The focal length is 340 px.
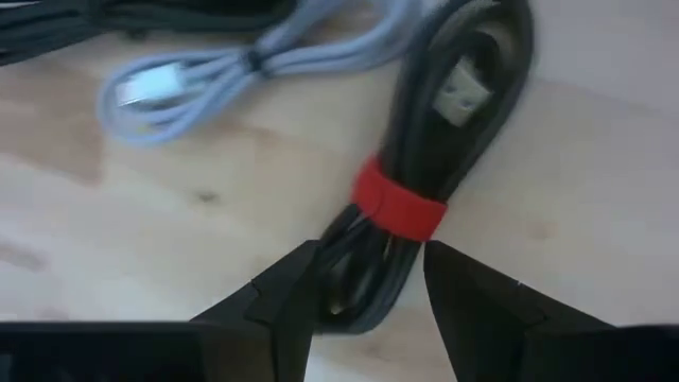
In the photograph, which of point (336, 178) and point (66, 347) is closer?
point (66, 347)

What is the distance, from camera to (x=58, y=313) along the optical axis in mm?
178

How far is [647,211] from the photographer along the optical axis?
0.386 feet

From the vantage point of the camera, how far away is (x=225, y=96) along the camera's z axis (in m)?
0.119

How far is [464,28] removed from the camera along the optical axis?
10.4 centimetres

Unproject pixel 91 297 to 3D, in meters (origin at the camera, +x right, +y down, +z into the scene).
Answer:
(-0.126, 0.052, 0.172)

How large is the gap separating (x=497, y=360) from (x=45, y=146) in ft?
0.640

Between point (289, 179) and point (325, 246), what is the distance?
32mm

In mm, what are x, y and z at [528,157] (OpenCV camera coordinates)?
(66, -13, 120)

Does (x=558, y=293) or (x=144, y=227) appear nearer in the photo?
(x=558, y=293)

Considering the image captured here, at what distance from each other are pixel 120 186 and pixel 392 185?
12.4 cm

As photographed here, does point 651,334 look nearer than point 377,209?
Yes

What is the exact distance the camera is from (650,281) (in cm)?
12.3

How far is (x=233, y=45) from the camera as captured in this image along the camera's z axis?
120 millimetres

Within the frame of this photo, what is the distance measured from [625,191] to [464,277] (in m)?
0.082

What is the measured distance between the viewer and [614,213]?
120 millimetres

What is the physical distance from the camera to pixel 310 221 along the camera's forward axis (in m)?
0.141
